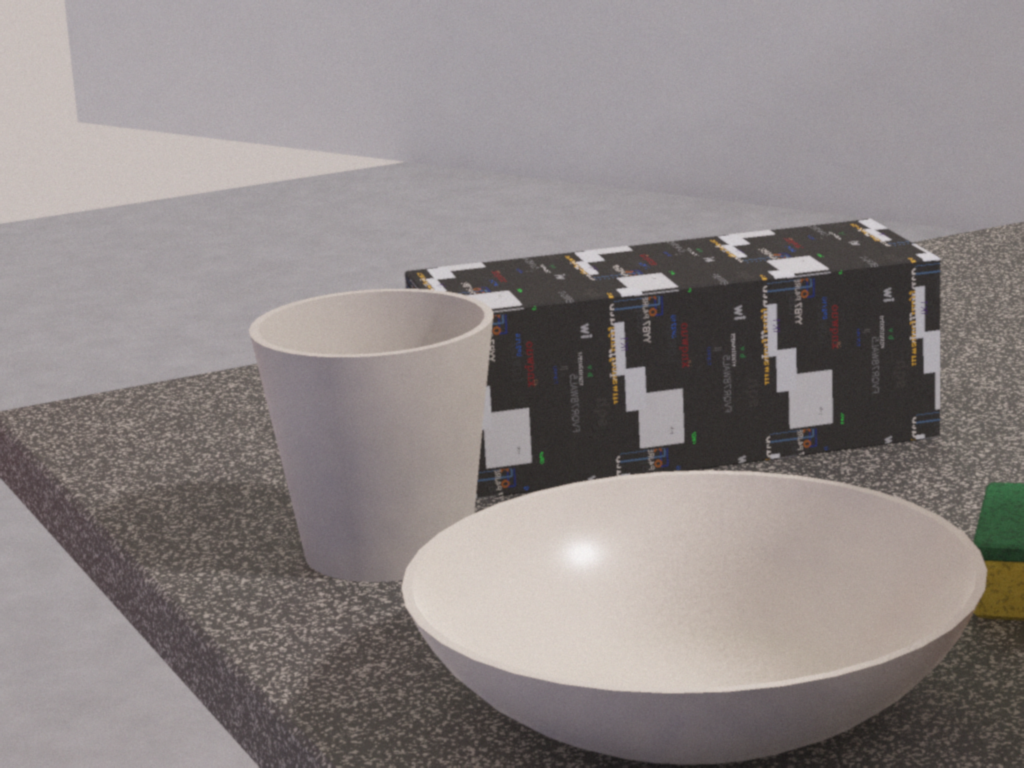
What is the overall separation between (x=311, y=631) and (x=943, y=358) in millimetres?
369

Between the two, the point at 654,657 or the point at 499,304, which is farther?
the point at 499,304

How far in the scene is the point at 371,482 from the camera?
2.630 feet

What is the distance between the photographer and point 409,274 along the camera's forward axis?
92.7 cm

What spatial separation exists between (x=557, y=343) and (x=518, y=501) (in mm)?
132

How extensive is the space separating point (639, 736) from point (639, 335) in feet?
0.91

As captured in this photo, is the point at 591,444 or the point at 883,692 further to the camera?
the point at 591,444

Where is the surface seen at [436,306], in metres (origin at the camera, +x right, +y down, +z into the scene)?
(-0.027, -0.028, 0.853)

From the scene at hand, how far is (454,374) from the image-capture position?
797mm

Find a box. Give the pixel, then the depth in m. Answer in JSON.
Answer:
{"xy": [702, 352], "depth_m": 0.897}

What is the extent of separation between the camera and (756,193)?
494.1cm

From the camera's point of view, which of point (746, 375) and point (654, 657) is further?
point (746, 375)

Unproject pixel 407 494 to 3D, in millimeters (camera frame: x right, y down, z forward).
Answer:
(-36, 38, 806)

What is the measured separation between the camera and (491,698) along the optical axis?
0.66 m

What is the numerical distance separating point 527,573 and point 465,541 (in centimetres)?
2.6

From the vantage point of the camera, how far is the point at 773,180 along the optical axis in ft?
16.09

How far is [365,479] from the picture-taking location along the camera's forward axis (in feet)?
2.63

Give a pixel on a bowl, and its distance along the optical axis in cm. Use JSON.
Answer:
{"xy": [695, 609], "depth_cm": 76.0}

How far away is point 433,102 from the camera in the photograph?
5.44 meters
